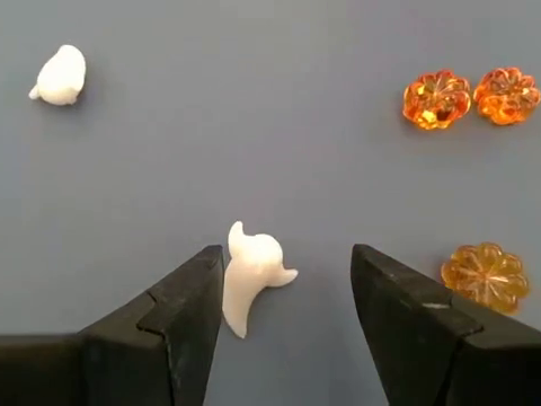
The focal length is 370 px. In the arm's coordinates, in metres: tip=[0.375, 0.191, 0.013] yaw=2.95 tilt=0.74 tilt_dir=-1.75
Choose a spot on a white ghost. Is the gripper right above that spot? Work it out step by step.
White ghost: pixel (250, 276)
Going straight down, the gripper lands at: (284, 271)
Gap right in the image ≈ -0.011 m
Gap up in the image ≈ -0.002 m
Image right, in the arm's axes = (cos(yaw), sin(yaw)) = (cos(2.95), sin(2.95)) = (-0.982, 0.190)
Image up, in the arm's axes = (-sin(yaw), cos(yaw)) = (-0.190, -0.982)
Move = gap right × image right + gap up × image up = -0.011 × (-0.982, 0.190) + (-0.002) × (-0.190, -0.982) = (0.011, 0.000) m
New position = tip + move = (0.375, 0.191) + (0.011, 0.000) = (0.386, 0.191) m
Distance to move = √(0.011² + 0.000²) = 0.011 m
Lined up (within 0.02 m)? 0.011 < 0.02, so yes
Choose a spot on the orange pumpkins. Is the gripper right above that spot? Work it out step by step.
Orange pumpkins: pixel (438, 99)
Going straight down, the gripper lands at: (284, 271)
Gap right in the image ≈ 0.060 m
Gap up in the image ≈ 0.063 m
Image right, in the arm's axes = (cos(yaw), sin(yaw)) = (cos(2.95), sin(2.95)) = (-0.982, 0.190)
Image up, in the arm's axes = (-sin(yaw), cos(yaw)) = (-0.190, -0.982)
Move = gap right × image right + gap up × image up = 0.060 × (-0.982, 0.190) + 0.063 × (-0.190, -0.982) = (-0.071, -0.050) m
New position = tip + move = (0.375, 0.191) + (-0.071, -0.050) = (0.304, 0.141) m
Distance to move = √((-0.071)² + (-0.050)²) = 0.087 m
Lined up (within 0.02 m)? 0.087 ≥ 0.02, so no
